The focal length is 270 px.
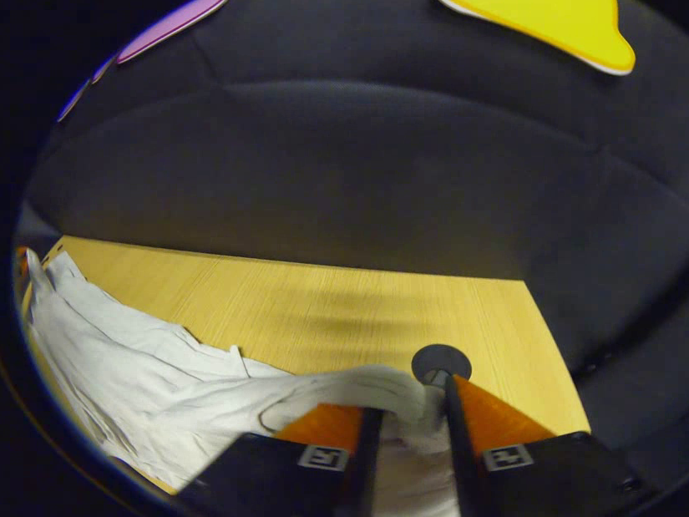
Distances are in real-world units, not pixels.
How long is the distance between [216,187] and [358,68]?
0.581ft

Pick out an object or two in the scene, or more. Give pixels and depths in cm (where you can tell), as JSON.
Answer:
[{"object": "trousers", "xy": [152, 366]}, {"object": "black booth wall", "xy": [394, 174], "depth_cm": 20.5}, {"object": "round dark disc", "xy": [442, 363], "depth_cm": 19.9}]

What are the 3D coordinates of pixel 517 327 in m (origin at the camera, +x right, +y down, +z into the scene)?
(0.178, 0.085, 0.230)

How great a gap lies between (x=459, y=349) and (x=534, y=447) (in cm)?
17.8

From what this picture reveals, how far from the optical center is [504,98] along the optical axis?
0.436 ft

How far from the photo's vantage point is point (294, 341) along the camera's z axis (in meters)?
0.229

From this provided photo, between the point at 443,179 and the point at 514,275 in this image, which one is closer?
the point at 443,179

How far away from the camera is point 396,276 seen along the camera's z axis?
0.993 feet

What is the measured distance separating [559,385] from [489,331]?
100 mm

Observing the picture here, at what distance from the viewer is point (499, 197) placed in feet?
0.663

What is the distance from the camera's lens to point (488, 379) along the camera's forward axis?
0.600ft

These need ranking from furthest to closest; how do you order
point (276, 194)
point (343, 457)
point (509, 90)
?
point (276, 194), point (509, 90), point (343, 457)

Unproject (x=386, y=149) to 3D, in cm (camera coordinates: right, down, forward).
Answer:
(2.8, -9.4, 18.8)

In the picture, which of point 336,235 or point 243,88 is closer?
point 243,88

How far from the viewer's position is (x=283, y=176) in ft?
0.726

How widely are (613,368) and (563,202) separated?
31.6 centimetres

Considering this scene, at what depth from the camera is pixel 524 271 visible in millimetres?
271

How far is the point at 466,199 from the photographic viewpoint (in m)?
0.210
